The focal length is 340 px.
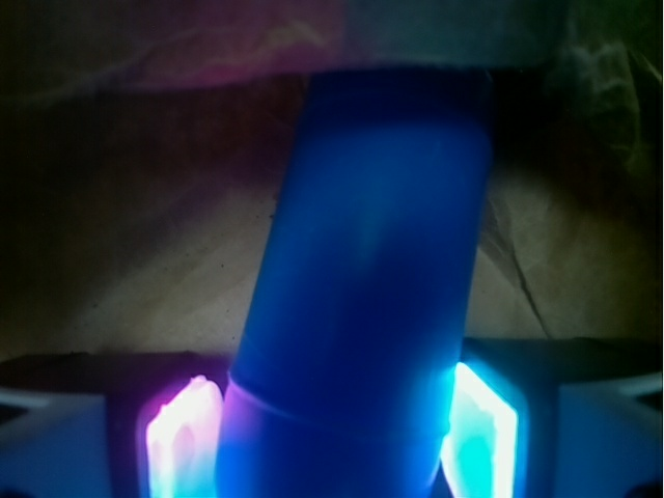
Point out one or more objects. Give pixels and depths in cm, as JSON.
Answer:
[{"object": "blue bottle", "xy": [368, 289], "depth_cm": 5.0}]

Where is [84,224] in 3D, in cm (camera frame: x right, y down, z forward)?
(-4.8, -0.6, 6.8)

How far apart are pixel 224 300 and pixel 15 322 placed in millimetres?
44

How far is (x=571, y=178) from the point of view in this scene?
0.212 feet

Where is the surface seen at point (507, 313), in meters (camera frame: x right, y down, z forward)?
(0.042, 0.013, 0.073)

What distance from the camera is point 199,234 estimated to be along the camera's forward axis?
0.07m

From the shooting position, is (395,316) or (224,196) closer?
(395,316)

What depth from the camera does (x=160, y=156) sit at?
0.07 metres

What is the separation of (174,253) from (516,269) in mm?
73

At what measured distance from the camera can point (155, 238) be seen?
0.233 feet

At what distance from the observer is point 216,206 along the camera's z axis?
0.241ft

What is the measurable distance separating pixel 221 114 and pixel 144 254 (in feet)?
0.11

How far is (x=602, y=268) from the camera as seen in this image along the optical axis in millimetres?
68

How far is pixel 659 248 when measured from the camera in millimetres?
66

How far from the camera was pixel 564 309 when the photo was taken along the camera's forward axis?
71 mm
